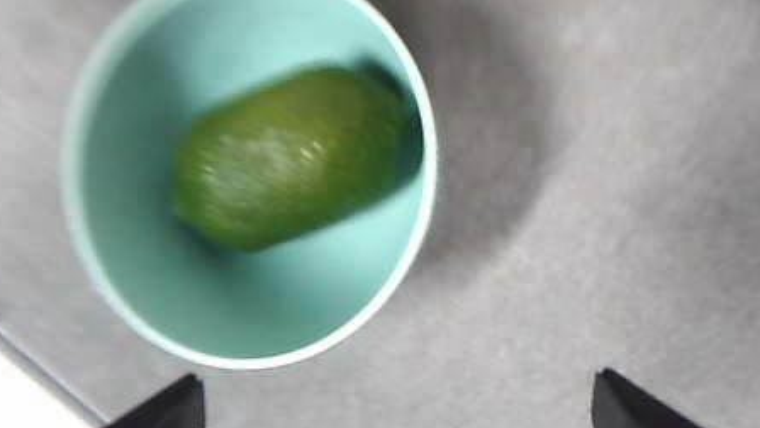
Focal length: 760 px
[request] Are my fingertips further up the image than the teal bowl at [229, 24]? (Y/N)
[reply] N
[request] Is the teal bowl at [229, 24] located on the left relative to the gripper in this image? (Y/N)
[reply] Y
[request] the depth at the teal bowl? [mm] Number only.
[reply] 250
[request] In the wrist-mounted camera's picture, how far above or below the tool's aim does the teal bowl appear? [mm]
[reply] up 39
